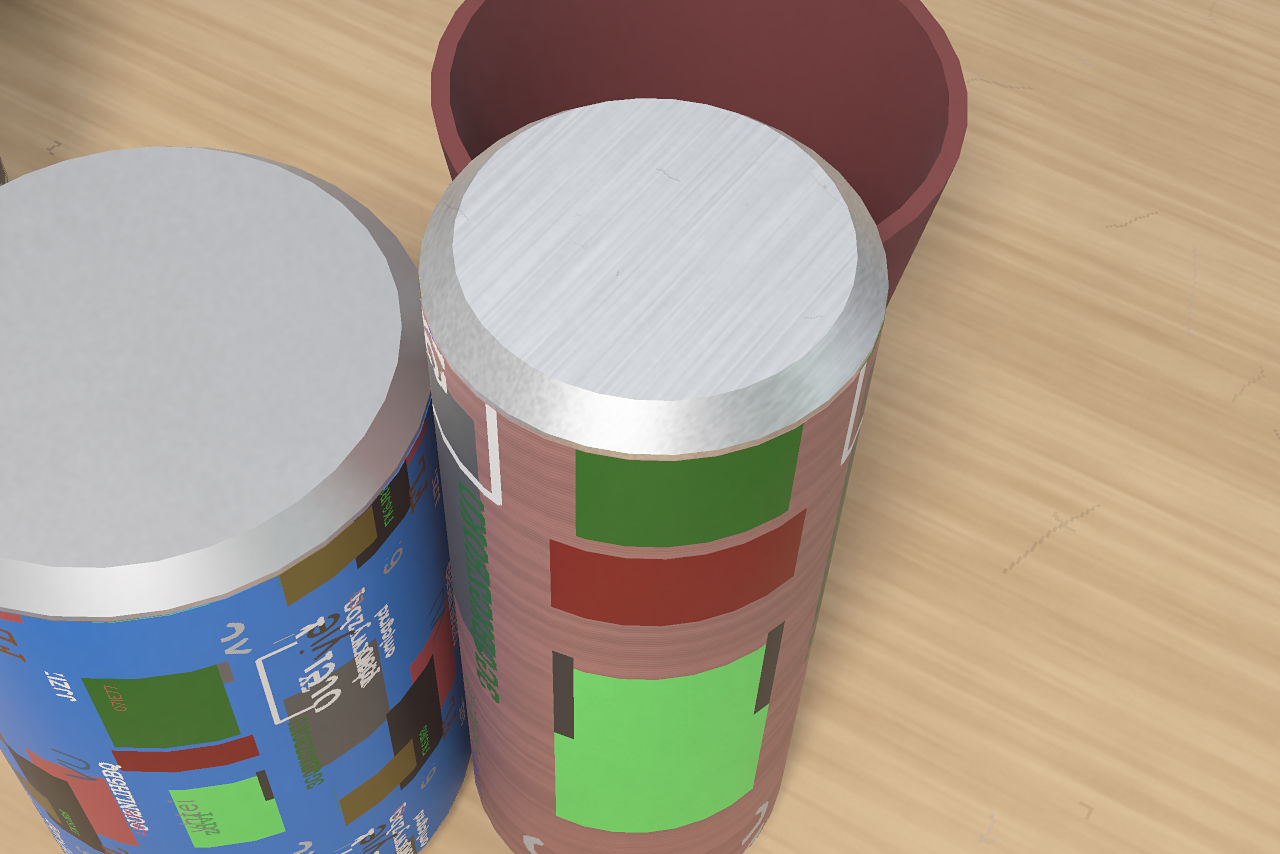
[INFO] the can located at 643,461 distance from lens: 18.2 centimetres.
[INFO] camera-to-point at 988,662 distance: 31.5 centimetres.
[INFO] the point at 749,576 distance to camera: 20.7 centimetres.
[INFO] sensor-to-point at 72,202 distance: 22.7 centimetres.
